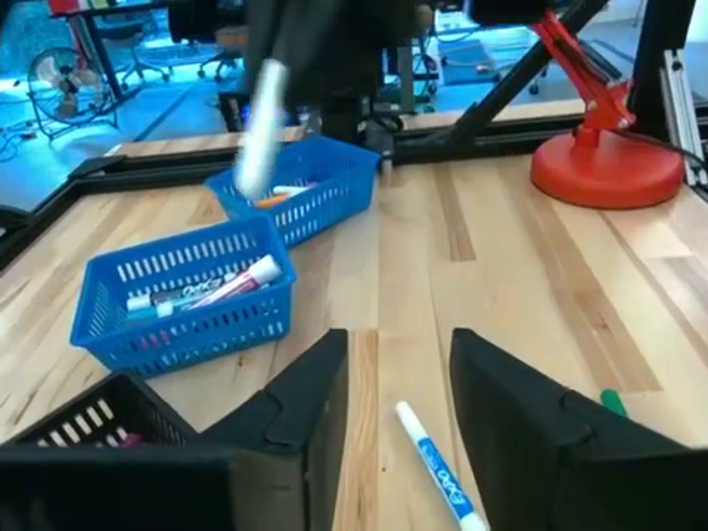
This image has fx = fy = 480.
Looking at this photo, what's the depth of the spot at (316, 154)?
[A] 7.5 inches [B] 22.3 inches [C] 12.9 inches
[B] 22.3 inches
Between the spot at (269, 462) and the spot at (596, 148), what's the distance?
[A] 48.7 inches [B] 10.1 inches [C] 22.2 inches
[C] 22.2 inches
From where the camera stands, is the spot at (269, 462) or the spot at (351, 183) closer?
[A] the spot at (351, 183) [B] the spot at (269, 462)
[B] the spot at (269, 462)
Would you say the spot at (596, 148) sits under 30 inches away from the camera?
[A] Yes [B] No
[A] Yes
